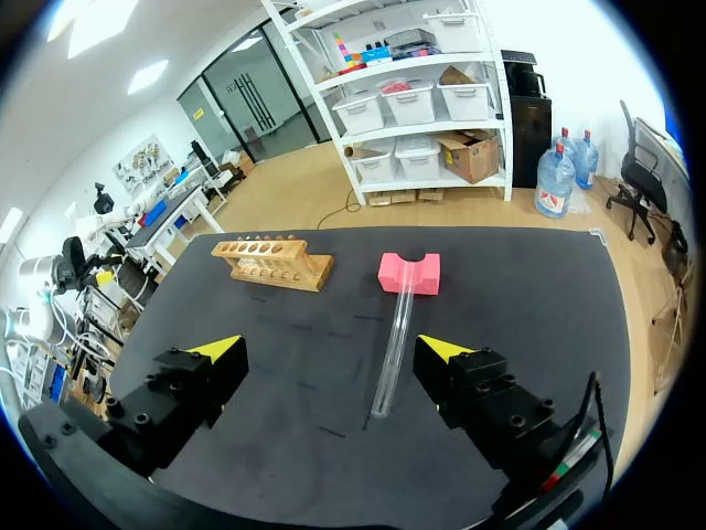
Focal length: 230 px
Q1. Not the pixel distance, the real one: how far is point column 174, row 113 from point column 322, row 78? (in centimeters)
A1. approx. 465.8 centimeters

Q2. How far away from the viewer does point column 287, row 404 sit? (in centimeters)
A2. approx. 26.3 centimeters

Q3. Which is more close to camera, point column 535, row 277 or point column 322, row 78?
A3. point column 535, row 277

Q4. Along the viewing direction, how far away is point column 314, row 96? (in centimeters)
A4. approx. 123.1 centimeters

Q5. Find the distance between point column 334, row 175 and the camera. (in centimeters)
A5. approx. 243.0 centimeters

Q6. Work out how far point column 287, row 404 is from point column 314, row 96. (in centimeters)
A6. approx. 156.2 centimeters

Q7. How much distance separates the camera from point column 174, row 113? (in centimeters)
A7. approx. 345.2 centimeters

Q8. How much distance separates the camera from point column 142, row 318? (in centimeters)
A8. approx. 56.2 centimeters

